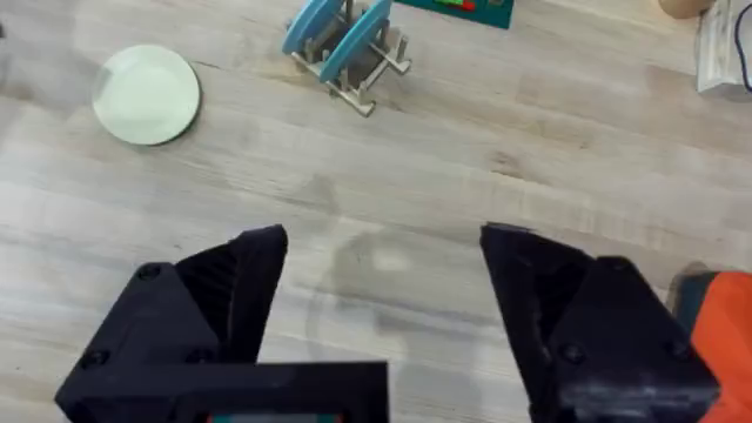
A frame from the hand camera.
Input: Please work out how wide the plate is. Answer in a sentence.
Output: The width of the plate is 121 millimetres.
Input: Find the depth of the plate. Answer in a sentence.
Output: The plate is at a depth of 489 millimetres.
